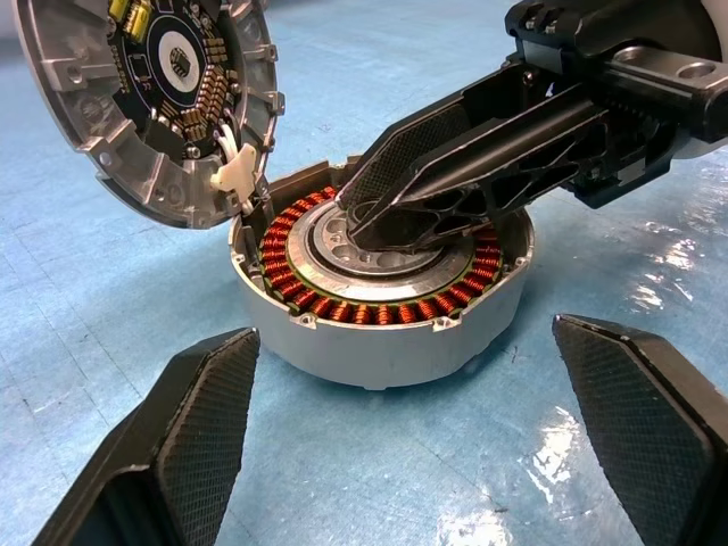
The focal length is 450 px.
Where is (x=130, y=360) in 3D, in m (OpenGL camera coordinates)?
(-0.075, -0.026, -0.141)

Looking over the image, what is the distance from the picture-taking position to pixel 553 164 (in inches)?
4.50

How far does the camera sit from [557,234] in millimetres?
188

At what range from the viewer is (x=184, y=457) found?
0.07 meters

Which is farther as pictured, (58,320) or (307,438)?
(58,320)

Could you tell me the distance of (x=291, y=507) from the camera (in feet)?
0.35

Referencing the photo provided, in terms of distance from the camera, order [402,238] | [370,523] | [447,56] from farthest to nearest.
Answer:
1. [447,56]
2. [402,238]
3. [370,523]

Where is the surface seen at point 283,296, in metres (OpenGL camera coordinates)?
(-0.022, -0.005, -0.124)

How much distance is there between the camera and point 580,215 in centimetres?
19.8

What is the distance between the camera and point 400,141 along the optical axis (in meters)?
0.14

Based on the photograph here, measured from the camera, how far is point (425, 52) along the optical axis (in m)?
0.37

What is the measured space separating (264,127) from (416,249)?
0.222 feet

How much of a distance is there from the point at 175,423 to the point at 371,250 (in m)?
0.08

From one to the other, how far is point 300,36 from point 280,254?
341mm

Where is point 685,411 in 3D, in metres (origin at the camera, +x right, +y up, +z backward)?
(0.046, -0.019, -0.064)

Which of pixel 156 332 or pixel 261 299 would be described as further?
pixel 156 332

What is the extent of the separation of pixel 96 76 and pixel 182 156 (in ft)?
0.10

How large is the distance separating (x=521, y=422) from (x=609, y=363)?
50mm

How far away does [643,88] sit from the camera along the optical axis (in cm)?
10.1

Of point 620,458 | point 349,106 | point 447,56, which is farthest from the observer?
point 447,56

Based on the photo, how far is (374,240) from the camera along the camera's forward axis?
0.13 m

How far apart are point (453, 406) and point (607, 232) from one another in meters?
0.12
